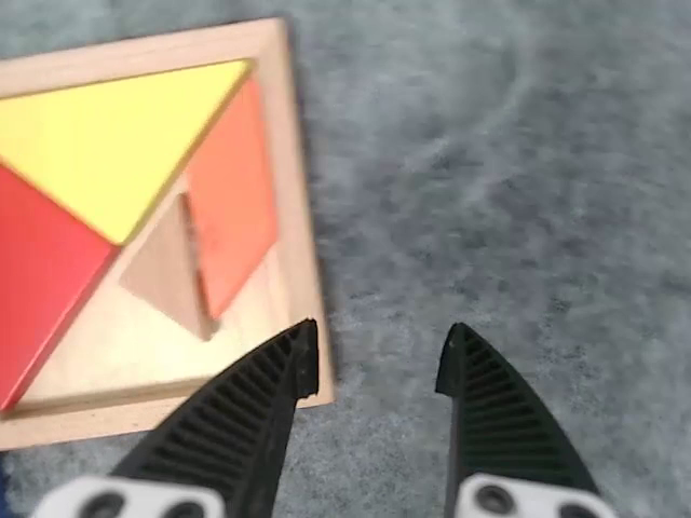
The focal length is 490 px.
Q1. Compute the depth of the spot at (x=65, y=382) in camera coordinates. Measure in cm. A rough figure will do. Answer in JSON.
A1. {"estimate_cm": 17}

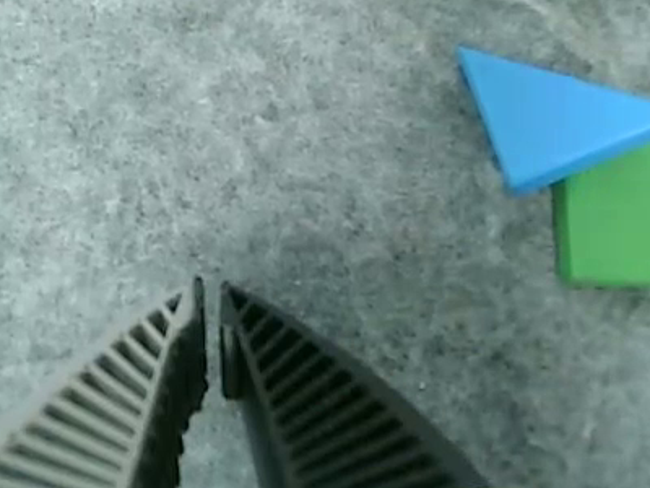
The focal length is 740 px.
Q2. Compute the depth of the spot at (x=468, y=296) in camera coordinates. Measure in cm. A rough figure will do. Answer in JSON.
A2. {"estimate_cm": 15}

